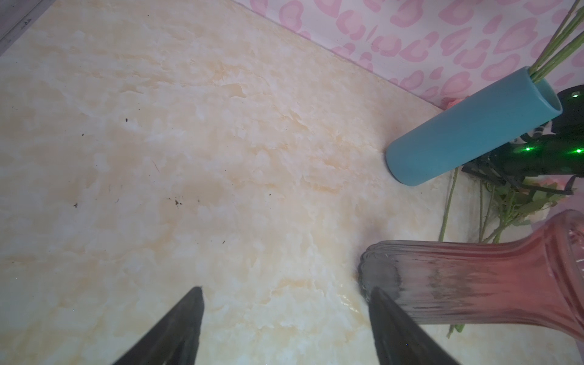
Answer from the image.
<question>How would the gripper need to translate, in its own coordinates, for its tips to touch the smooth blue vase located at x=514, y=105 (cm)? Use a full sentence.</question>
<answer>In gripper coordinates, the offset from the fingertips to the smooth blue vase is 29.8 centimetres right, 5.3 centimetres up and 20.9 centimetres forward.</answer>
